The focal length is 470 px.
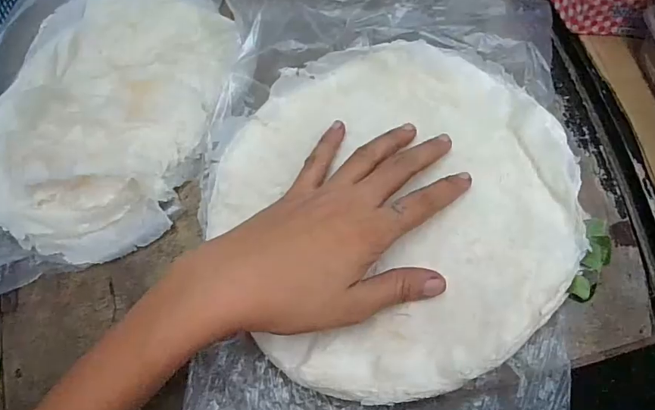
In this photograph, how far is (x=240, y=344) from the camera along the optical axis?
0.270m

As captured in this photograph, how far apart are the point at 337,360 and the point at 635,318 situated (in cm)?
21.6

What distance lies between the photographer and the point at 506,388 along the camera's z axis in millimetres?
253

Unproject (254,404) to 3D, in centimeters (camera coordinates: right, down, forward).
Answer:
(-4.5, 11.7, 25.6)

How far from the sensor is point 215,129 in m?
0.317

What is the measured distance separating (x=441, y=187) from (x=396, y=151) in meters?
0.035

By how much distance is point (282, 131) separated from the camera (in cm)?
30.2

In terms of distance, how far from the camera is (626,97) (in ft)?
1.058

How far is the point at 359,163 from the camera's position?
0.267m

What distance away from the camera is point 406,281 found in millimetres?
244

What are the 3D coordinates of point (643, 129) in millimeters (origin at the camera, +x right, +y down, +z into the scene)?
(249, -72, 309)

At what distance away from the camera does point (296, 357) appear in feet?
0.816

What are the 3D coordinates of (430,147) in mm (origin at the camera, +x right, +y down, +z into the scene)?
(62, -36, 278)

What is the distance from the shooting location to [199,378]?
0.260 metres
